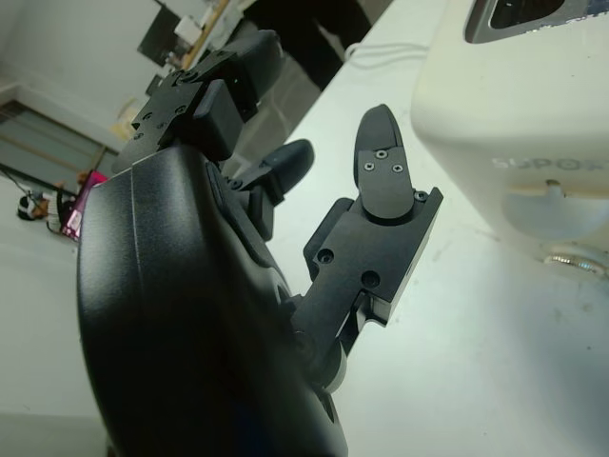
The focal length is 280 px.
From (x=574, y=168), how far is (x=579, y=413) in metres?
0.17

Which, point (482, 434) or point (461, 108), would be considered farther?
point (482, 434)

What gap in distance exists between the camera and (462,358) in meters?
0.22

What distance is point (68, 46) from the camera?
2.89m

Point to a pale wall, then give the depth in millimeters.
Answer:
(68, 49), 2905 millimeters

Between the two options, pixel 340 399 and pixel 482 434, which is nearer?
pixel 482 434

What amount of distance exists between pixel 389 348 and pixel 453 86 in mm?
220

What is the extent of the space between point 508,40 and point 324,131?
37.9 centimetres

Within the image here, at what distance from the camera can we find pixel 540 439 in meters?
0.17

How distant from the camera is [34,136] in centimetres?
303.0

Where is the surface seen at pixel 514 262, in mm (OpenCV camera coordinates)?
(169, 32, 219)

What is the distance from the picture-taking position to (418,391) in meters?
0.23

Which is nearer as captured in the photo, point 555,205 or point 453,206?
point 555,205

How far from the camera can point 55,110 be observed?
10.469 feet

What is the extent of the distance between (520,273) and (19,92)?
4.57m

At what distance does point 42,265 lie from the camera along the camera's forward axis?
5.764 ft

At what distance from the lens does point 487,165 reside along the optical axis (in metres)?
0.12

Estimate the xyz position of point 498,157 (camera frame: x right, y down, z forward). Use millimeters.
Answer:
(77, -24, 108)
